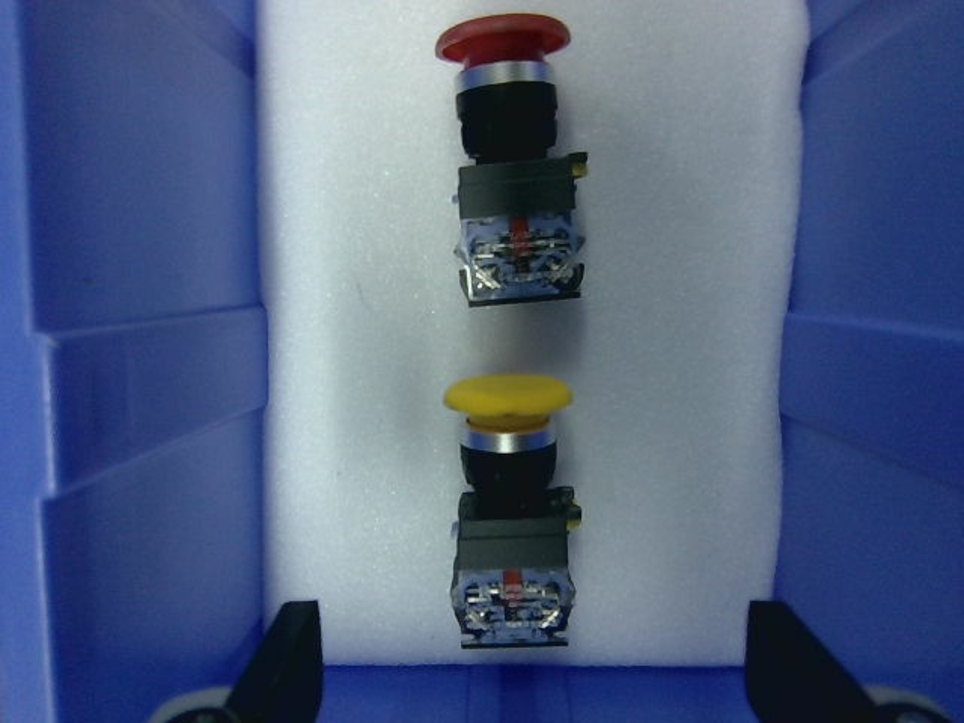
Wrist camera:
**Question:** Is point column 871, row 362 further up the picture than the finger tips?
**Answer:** yes

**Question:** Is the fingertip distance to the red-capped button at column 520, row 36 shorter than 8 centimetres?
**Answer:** no

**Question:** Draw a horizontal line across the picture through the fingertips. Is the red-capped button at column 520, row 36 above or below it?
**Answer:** above

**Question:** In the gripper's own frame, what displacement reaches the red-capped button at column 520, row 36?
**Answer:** left 0.4 centimetres, then up 14.1 centimetres, then forward 4.3 centimetres

